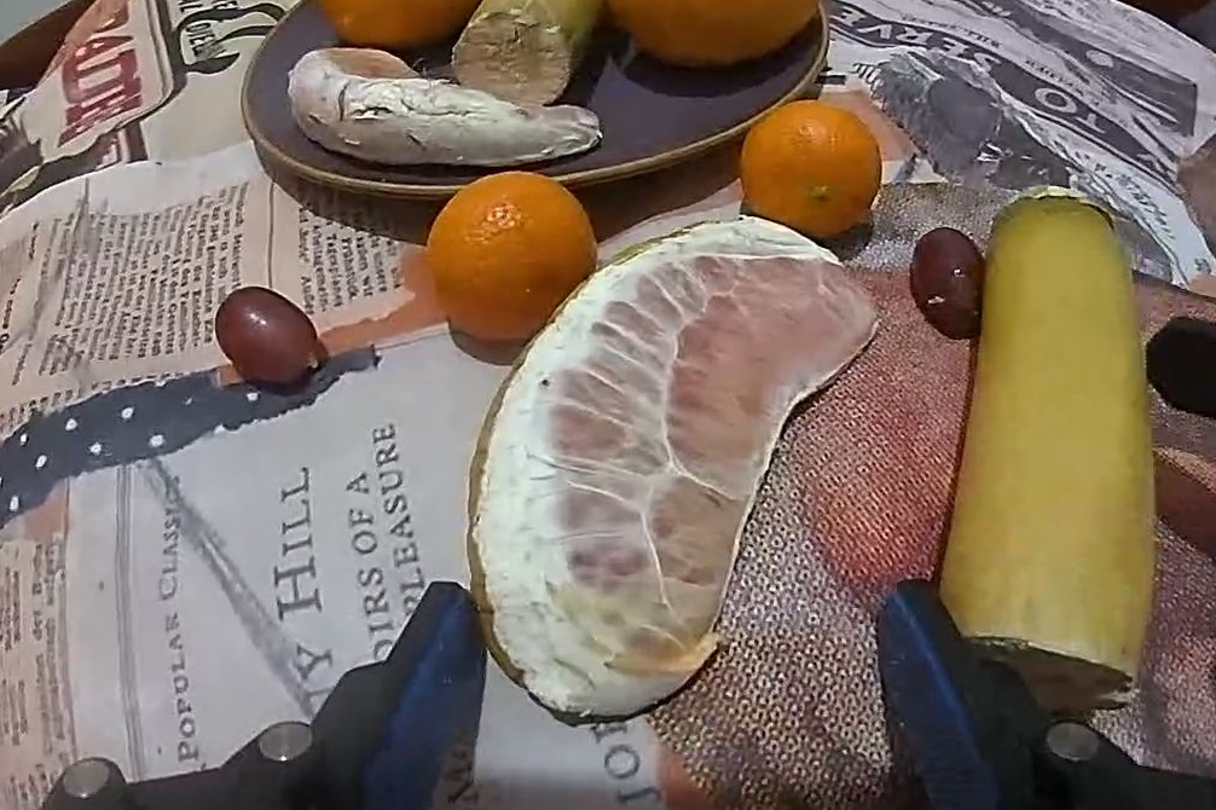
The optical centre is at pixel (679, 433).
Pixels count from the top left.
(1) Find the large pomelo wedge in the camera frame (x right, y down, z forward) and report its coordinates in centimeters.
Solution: (-0.9, 0.4, 12.7)
